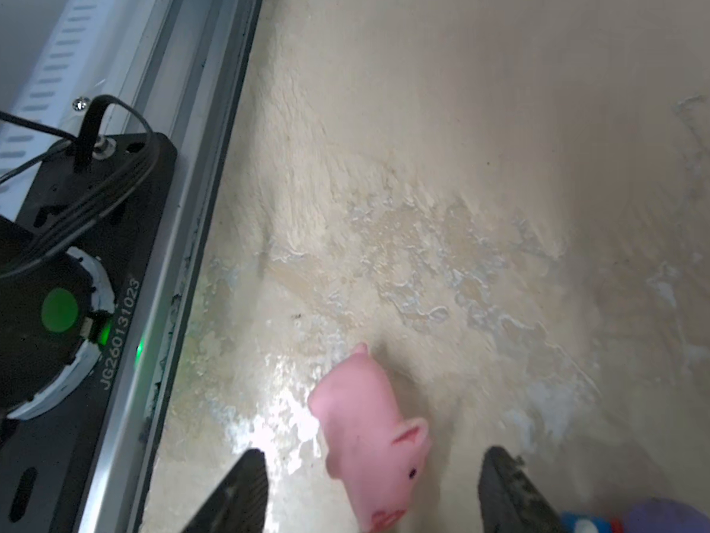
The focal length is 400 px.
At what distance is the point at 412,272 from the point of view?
0.552 feet

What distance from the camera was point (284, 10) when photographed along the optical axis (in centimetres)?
25.1

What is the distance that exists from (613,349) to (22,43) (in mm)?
388

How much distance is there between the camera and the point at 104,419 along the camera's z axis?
0.549 feet

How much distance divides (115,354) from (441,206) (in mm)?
150

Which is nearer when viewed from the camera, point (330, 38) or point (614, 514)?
point (614, 514)

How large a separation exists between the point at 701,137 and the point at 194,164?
0.243m

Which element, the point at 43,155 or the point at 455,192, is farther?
the point at 43,155

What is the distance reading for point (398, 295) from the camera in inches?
6.52

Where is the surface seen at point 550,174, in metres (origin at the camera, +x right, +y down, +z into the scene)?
(0.088, -0.039, 0.174)

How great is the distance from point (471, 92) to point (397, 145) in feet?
0.159

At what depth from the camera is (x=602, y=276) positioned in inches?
6.05

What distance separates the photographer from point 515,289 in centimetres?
15.8

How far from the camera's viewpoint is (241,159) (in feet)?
0.685

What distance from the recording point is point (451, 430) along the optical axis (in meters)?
0.143

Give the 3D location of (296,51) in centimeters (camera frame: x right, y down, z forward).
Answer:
(-3.4, -12.0, 23.4)
